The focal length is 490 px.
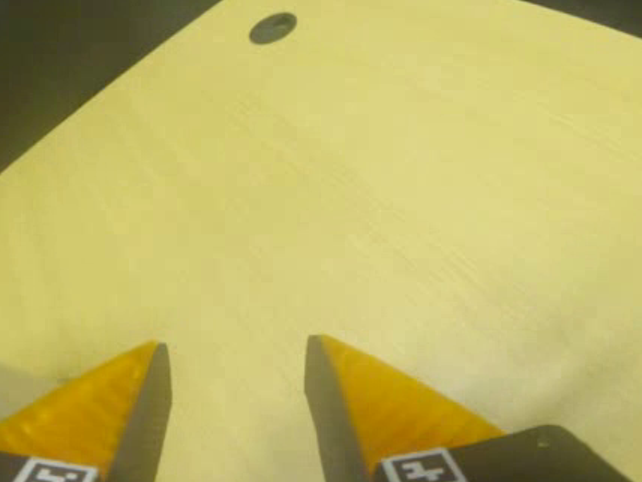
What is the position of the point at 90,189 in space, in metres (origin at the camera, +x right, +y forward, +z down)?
(-0.210, 0.404, -0.047)

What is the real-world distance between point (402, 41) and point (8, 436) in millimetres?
384

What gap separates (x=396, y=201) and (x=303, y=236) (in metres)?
0.061

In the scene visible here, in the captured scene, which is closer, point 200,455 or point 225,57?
point 200,455

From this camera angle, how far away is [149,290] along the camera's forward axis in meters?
0.317

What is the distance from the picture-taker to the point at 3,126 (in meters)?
0.477

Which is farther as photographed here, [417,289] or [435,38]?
[435,38]

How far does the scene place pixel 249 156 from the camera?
1.151 feet

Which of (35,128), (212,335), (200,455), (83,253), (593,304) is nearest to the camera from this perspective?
(593,304)

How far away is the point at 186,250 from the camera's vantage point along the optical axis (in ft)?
1.067

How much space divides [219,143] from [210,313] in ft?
0.536

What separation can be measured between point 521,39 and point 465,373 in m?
0.262

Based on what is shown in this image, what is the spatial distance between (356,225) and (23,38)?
1.481 ft

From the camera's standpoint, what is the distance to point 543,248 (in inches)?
9.30

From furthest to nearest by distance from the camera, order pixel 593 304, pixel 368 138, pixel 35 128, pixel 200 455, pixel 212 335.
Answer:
pixel 35 128
pixel 368 138
pixel 212 335
pixel 200 455
pixel 593 304

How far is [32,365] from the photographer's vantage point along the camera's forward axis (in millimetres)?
312

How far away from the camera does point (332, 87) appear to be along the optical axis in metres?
0.358

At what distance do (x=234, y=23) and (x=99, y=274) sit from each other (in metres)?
0.346

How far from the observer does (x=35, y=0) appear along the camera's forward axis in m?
0.402

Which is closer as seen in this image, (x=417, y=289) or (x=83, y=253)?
(x=417, y=289)

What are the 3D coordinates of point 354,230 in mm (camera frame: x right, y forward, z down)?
(20, 286, -7)

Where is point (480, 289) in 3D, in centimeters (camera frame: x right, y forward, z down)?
(8.2, 24.0, 3.1)

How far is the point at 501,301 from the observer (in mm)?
232
